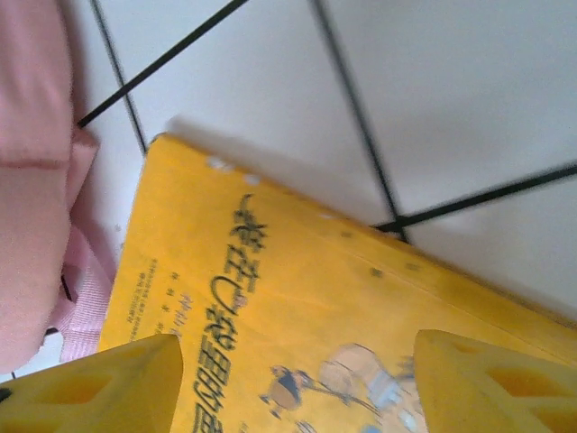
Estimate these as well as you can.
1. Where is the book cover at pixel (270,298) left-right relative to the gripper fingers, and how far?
Left: 0.4 inches
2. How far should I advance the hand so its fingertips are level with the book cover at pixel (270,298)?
1.5 inches
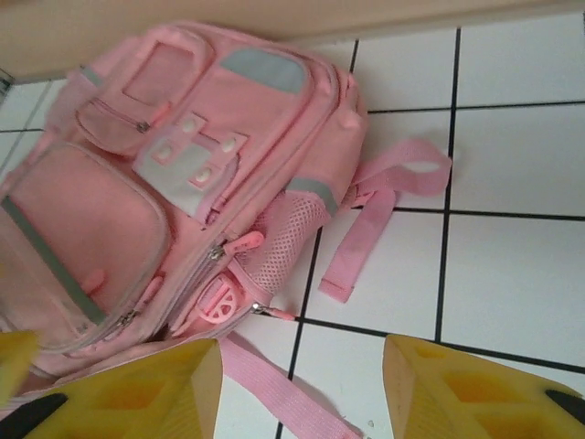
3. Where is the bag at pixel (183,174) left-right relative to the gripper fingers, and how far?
Left: 3.8 inches
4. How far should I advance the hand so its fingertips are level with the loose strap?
4.7 inches
